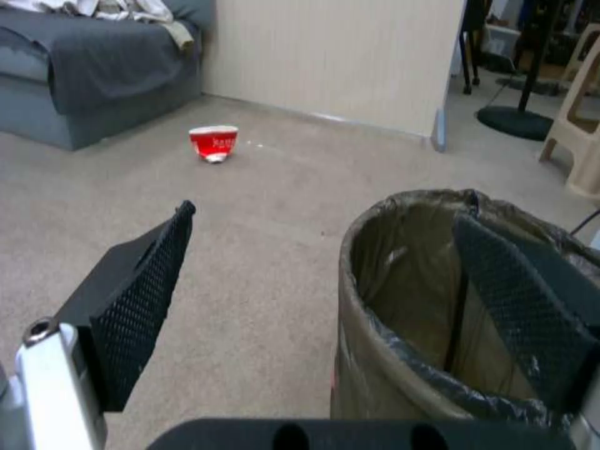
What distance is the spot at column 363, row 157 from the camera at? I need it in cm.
Approximately 115.5 centimetres.

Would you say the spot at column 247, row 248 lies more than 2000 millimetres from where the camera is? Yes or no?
no

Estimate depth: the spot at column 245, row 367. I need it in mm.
Roughly 457 millimetres from the viewpoint.

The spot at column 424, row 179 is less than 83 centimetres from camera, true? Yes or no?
no

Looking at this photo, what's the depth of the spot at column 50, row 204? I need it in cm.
I'd say 72.3 centimetres.

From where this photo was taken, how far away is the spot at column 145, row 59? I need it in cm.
Its depth is about 114.1 centimetres.

